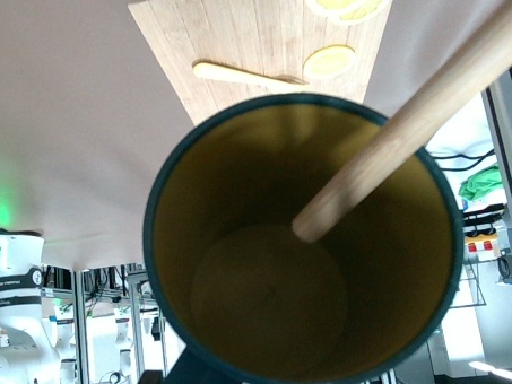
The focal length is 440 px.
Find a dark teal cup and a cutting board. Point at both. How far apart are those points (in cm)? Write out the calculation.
Dark teal cup: at (271, 310), depth ≈ 17.3 cm
Cutting board: at (252, 24), depth ≈ 42.3 cm
Difference across the image ≈ 24.1 cm
Depth difference = 42.3 - 17.3 = 25.0 cm
Straight-line distance = √(difference across the image² + depth difference²) = √(24.1² + 25.0²) = 34.7 cm
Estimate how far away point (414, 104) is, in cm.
9.5
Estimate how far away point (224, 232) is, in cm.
17.7
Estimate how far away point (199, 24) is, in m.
0.414
